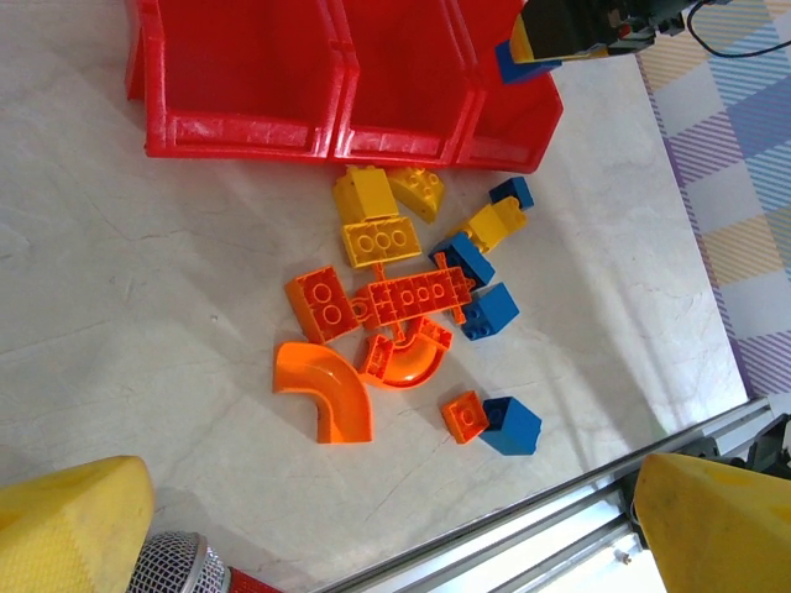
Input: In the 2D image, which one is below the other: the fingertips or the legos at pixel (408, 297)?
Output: The fingertips.
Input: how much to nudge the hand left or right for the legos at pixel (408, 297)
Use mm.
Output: 15 mm to the right.
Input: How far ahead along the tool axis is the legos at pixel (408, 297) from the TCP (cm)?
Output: 26.5 cm.
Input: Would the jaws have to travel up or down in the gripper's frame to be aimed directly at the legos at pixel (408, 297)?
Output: Down.
